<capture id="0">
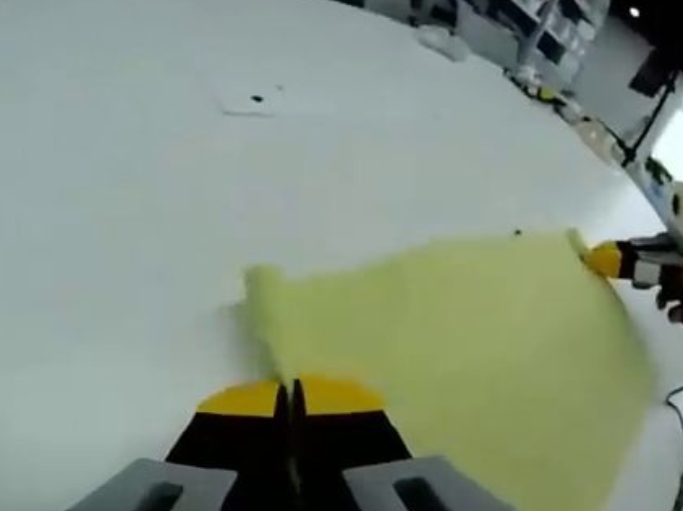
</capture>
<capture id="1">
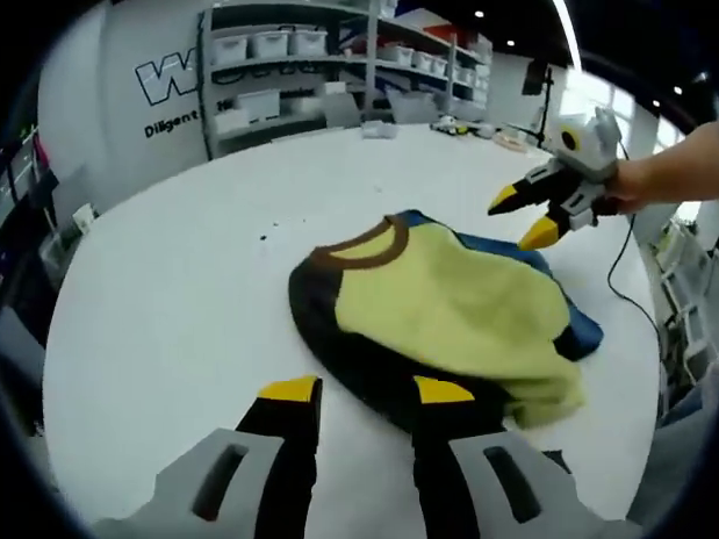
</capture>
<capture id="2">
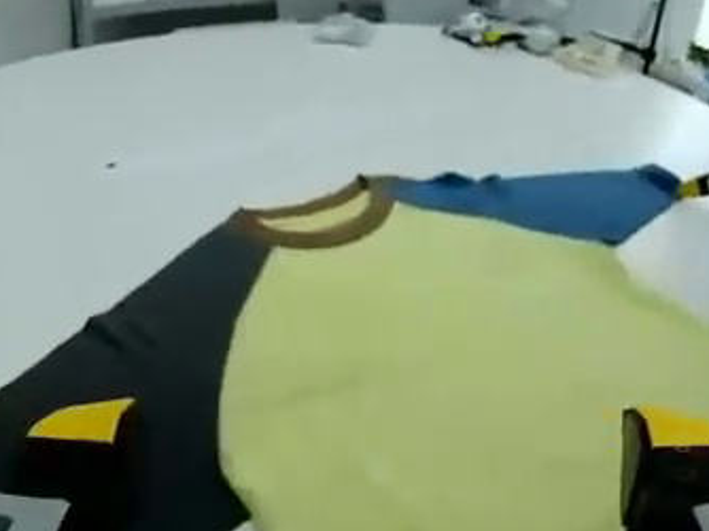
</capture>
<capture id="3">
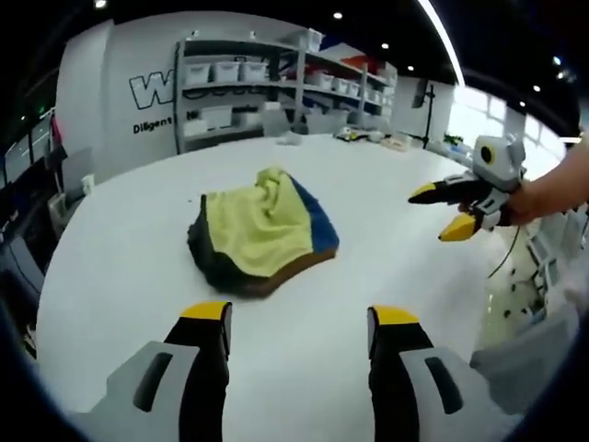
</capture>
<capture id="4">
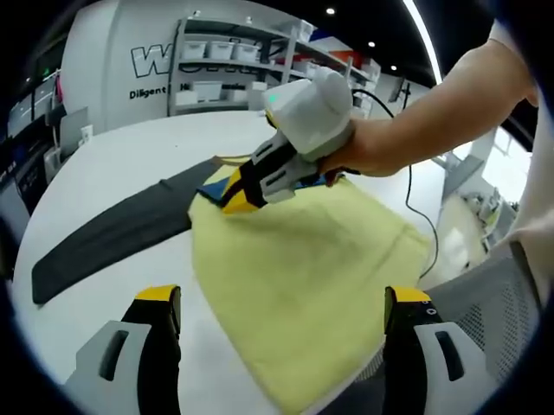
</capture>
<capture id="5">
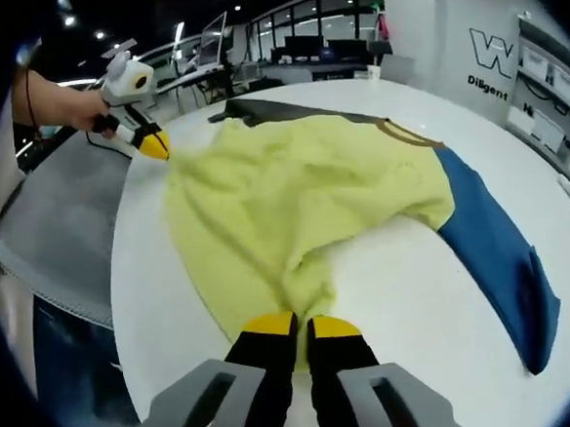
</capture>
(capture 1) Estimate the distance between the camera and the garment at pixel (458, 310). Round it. Approx. 9 inches
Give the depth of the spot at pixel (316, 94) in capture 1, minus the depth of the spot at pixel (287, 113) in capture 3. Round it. -25 inches
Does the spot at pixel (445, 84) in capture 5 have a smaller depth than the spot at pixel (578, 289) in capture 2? No
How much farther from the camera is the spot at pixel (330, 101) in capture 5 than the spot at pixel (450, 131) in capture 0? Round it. 4 inches
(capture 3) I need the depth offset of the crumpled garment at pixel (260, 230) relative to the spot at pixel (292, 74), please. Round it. Approx. -82 inches
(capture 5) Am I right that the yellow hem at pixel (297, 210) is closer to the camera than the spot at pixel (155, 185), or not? Yes
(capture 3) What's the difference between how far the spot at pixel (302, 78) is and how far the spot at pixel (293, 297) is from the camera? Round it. Approx. 72 inches
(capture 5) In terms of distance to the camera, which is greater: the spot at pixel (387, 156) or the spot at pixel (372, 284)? The spot at pixel (387, 156)
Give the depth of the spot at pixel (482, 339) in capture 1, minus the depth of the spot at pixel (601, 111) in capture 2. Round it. -24 inches
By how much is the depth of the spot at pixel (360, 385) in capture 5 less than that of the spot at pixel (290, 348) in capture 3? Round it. 5 inches
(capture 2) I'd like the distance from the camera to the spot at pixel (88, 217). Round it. Approx. 12 inches
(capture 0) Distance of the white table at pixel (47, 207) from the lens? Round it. Approx. 5 inches
